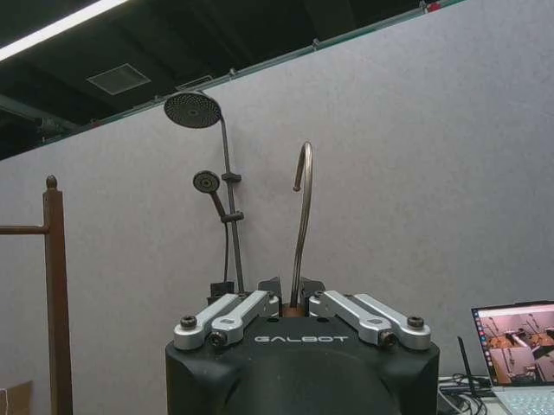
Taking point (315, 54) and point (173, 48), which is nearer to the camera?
point (315, 54)

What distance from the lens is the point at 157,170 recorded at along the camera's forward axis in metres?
1.848

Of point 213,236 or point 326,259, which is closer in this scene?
point 326,259

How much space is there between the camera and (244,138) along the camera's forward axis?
66.31 inches

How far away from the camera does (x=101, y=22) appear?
333.7cm

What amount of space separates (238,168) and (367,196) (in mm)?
637

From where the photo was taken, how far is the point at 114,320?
183.5cm

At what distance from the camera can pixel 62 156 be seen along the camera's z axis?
212.6cm

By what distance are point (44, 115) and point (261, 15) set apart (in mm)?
3026

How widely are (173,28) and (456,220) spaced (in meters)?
3.659

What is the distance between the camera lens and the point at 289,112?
1.613 m

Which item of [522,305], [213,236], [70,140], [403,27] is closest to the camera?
[522,305]

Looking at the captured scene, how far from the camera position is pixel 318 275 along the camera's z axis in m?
1.473

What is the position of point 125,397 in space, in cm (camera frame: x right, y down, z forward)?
(-76.7, 98.3, 175.0)

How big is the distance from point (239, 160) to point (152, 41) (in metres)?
2.851

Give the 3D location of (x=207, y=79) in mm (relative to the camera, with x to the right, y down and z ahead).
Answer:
(-834, -1642, 4287)

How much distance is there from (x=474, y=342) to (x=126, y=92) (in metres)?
4.563

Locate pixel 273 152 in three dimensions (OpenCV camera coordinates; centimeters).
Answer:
(0.0, -27.0, 161.9)

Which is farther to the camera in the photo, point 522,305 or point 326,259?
point 326,259

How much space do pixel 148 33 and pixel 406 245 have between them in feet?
11.658

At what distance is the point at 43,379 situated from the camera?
1.951 meters

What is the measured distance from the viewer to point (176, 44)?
380.8 centimetres

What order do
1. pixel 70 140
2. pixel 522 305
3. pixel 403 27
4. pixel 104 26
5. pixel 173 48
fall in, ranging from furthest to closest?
pixel 173 48 > pixel 104 26 > pixel 70 140 > pixel 403 27 > pixel 522 305
